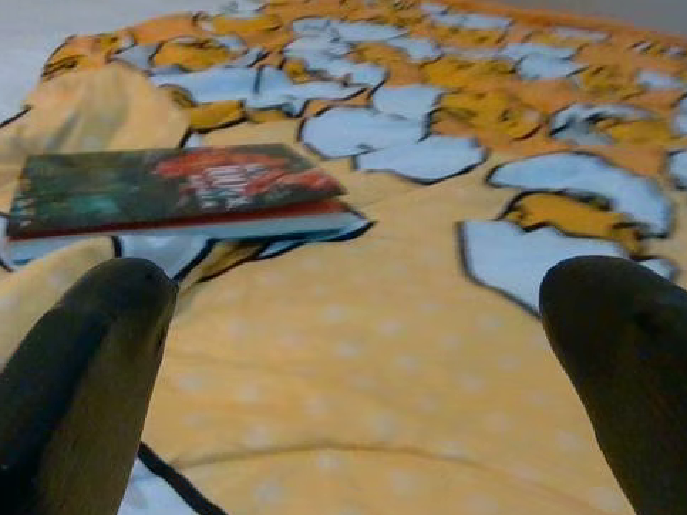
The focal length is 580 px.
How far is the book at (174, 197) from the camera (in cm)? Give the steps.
Physical span ≈ 19.5 cm
Edge pixels: (8, 211), (340, 185)
Apparent span = √((340 - 8)² + (211 - 185)²) = 333 px
Distance from the camera = focal length × physical span / apparent span = 580 × 19.5 / 333 = 34.0 cm
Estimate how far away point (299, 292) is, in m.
0.316
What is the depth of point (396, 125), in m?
0.557
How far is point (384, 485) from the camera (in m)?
0.220
